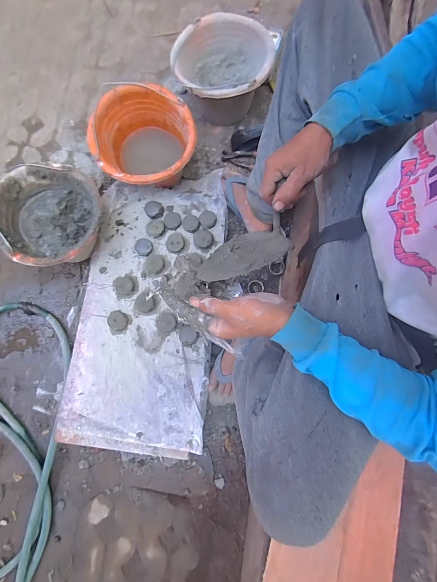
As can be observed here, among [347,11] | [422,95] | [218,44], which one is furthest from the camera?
[218,44]

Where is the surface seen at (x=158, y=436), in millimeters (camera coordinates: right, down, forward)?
(-135, 335, 669)

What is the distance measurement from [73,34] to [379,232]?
3.906 feet

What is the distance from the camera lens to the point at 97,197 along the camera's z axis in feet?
2.288

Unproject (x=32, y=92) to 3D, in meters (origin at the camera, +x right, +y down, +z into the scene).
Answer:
(-0.577, -0.617, 0.946)

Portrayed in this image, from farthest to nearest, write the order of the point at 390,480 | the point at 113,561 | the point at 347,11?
the point at 113,561
the point at 390,480
the point at 347,11

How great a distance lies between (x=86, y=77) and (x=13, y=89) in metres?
0.231

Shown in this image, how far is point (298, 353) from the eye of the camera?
34.6 centimetres

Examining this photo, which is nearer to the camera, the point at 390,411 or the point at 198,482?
the point at 390,411

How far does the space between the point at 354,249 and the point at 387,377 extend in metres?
0.191

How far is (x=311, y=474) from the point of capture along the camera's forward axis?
317mm

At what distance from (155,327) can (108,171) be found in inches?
15.07

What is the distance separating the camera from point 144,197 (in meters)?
0.781

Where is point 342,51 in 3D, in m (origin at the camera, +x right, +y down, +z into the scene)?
(0.201, -0.384, 0.460)

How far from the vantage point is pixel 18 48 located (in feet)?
3.229

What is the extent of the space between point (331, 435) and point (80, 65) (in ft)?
3.992

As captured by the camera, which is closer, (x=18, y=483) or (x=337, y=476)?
(x=337, y=476)

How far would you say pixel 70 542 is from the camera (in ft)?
2.258

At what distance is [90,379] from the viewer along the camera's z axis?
698 millimetres

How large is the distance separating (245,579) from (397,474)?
1.338ft

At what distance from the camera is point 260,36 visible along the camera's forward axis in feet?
2.532

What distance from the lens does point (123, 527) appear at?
0.691 m

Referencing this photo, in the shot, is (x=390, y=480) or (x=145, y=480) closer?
(x=390, y=480)
